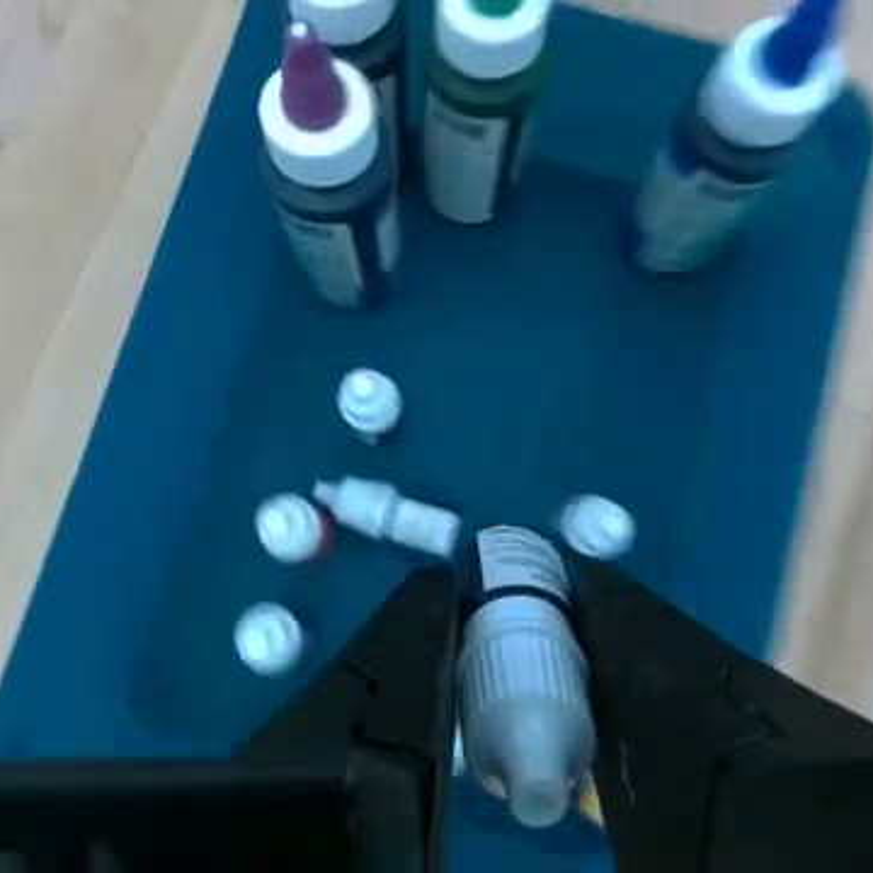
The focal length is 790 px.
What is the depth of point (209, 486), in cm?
26.5
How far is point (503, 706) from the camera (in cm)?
7.8
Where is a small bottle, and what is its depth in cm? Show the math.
Location: (486, 64)
Edge pixels: (428, 103), (531, 115)
Apparent size = sqrt((531 - 428)^2 + (115 - 103)^2) = 104 px
Physical size: about 2.9 cm
Depth = focal length * physical size / apparent size = 790 * 2.9 / 104 = 22.0 cm
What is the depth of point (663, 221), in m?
0.245
